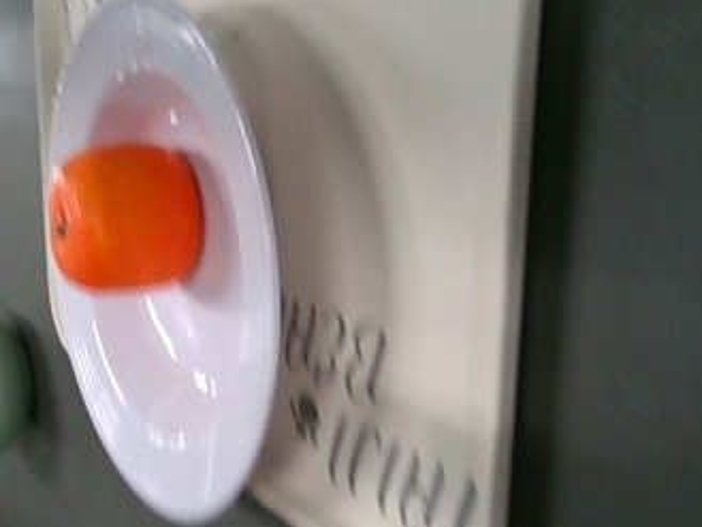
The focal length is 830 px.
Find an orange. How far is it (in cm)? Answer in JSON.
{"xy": [129, 214], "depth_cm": 34.2}
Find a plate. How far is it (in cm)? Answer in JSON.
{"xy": [222, 376], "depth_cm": 36.6}
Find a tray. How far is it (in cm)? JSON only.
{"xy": [415, 75], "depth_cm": 25.1}
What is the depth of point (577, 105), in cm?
20.7
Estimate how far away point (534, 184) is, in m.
0.220
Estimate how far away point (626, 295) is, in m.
0.202
